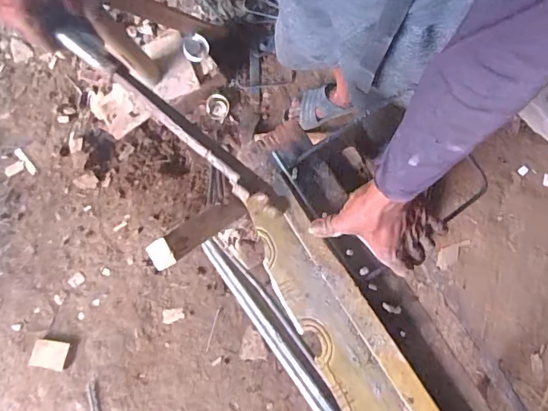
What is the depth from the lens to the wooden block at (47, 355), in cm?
119.1
